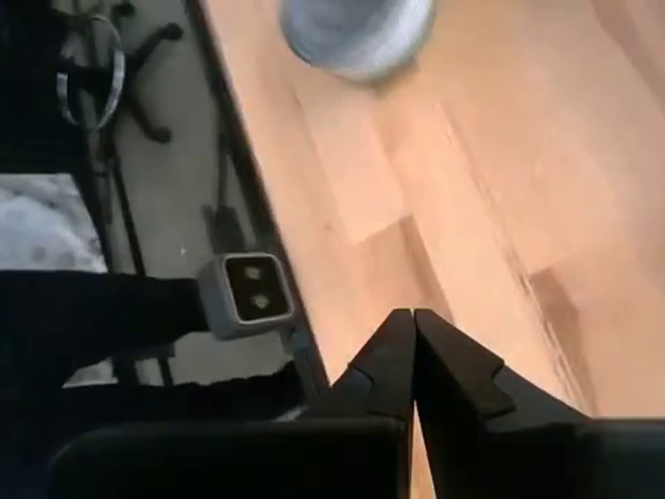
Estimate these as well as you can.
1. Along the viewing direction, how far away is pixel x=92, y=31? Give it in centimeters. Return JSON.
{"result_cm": 206.4}
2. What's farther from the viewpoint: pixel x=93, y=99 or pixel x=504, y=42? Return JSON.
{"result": "pixel x=93, y=99"}
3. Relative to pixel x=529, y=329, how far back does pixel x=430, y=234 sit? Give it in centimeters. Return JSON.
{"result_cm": 3.3}
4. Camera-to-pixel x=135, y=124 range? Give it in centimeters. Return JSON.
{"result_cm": 199.1}
